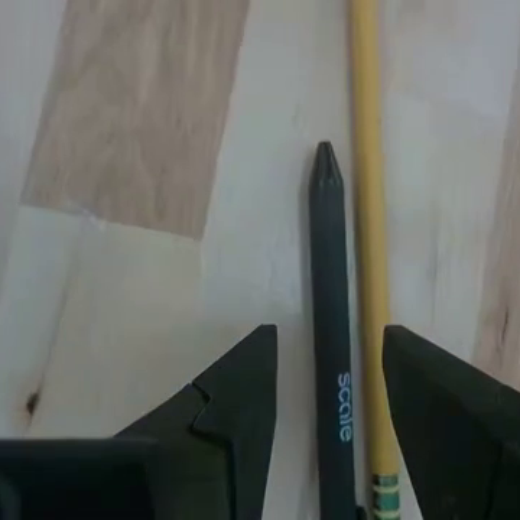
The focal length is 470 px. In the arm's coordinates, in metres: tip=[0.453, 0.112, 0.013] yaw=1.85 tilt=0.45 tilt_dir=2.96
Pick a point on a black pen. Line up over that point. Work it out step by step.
Black pen: pixel (328, 289)
Where the gripper would land: (315, 336)
Gap right in the picture: about 0.004 m
Gap up in the picture: about 0.012 m
Picture right, in the arm's axes = (cos(yaw), sin(yaw)) = (cos(1.85), sin(1.85)) = (-0.276, 0.961)
Picture up, in the arm's axes = (-sin(yaw), cos(yaw)) = (-0.961, -0.276)
Move = gap right * picture right + gap up * picture up = 0.004 * (-0.276, 0.961) + 0.012 * (-0.961, -0.276) = (-0.013, 0.001) m
New position = tip + move = (0.453, 0.112) + (-0.013, 0.001) = (0.440, 0.113) m
Length of the move = sqrt((-0.013)^2 + 0.001^2) = 0.013 m
Lined up to begin with (within 0.02 m)? 0.013 < 0.02, so yes
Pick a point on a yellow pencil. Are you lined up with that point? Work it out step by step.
Yellow pencil: pixel (369, 172)
Where the gripper would land: (315, 336)
Gap right in the picture: about 0.016 m
Gap up in the picture: about 0.045 m
Picture right, in the arm's axes = (cos(yaw), sin(yaw)) = (cos(1.85), sin(1.85)) = (-0.276, 0.961)
Picture up, in the arm's axes = (-sin(yaw), cos(yaw)) = (-0.961, -0.276)
Move = gap right * picture right + gap up * picture up = 0.016 * (-0.276, 0.961) + 0.045 * (-0.961, -0.276) = (-0.048, 0.003) m
New position = tip + move = (0.453, 0.112) + (-0.048, 0.003) = (0.405, 0.115) m
Length of the move = sqrt((-0.048)^2 + 0.003^2) = 0.048 m
Lined up (within 0.02 m)? 0.048 >= 0.02, so no
